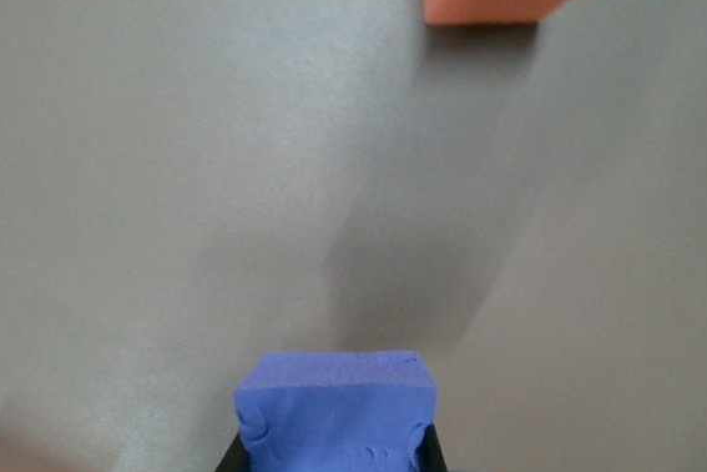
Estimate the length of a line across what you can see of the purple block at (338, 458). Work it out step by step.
Actual size ≈ 4.6 cm
Endpoints: (251, 458), (415, 458)
Size in pixels = 415 − 251 = 164 px
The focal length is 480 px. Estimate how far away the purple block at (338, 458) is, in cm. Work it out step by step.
Depth = focal length × actual size ÷ size in pixels = 480 × 4.6 ÷ 164 = 13.5 cm
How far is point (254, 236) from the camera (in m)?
0.241
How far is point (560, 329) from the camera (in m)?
0.266
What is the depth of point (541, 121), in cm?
24.6
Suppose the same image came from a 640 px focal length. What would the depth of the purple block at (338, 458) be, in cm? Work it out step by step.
Depth = focal length × actual size ÷ size in pixels = 640 × 4.6 ÷ 164 = 18.0 cm
